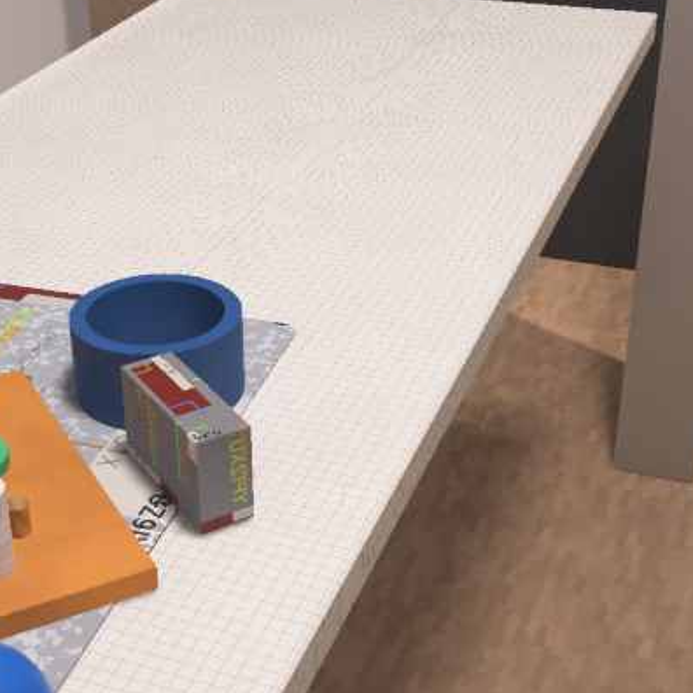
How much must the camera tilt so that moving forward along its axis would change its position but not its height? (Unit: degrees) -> ~29°
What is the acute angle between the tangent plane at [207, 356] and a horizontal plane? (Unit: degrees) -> ~90°
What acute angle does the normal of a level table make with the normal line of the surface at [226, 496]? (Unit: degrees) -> ~90°
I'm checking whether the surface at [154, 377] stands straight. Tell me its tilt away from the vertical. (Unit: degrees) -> ~90°
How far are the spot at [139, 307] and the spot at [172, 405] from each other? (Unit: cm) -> ~14.5 cm
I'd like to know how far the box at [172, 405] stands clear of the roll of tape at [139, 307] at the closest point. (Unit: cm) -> ~0.7 cm
